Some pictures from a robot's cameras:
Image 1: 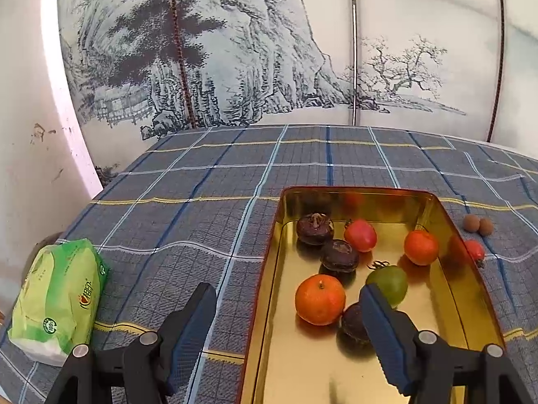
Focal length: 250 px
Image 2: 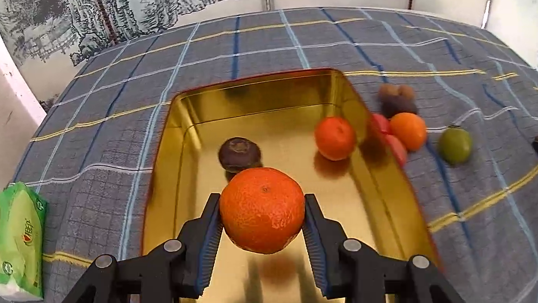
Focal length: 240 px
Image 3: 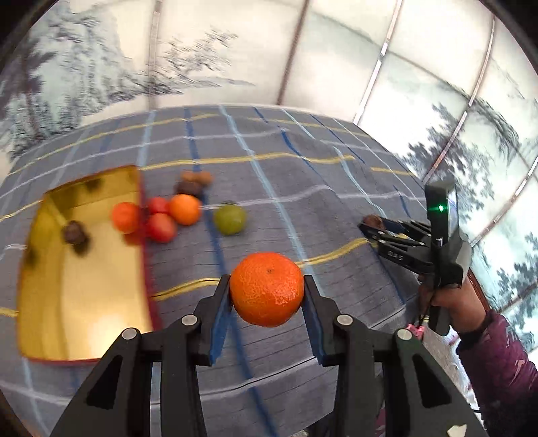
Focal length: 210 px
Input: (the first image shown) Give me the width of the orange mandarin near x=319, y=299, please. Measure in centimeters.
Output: 4.0 cm.
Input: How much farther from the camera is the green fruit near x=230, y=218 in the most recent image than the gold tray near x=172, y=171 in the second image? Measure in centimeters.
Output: 3.1 cm.
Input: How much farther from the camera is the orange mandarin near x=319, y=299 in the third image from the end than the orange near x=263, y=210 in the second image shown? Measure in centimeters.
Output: 9.1 cm.
